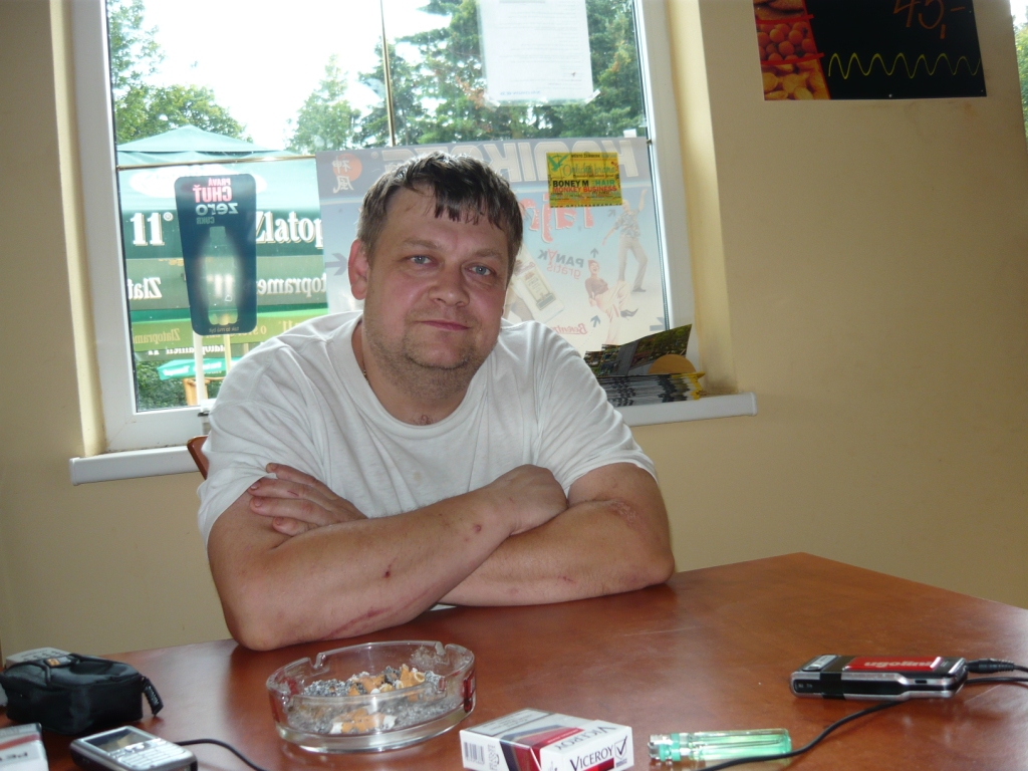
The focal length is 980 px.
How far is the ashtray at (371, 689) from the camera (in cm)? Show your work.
Edges: (271, 706), (475, 682)
True size across the view ≈ 15.0 cm
Apparent size = √((475 - 271)² + (706 - 682)²) = 205 px
Distance from the camera = focal length × true size / apparent size = 980 × 15.0 / 205 = 71.7 cm
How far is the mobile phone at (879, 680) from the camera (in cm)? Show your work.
Edges: (790, 674), (968, 677)
True size across the view ≈ 12.5 cm
Apparent size = √((968 - 790)² + (677 - 674)²) = 178 px
Distance from the camera = focal length × true size / apparent size = 980 × 12.5 / 178 = 68.8 cm
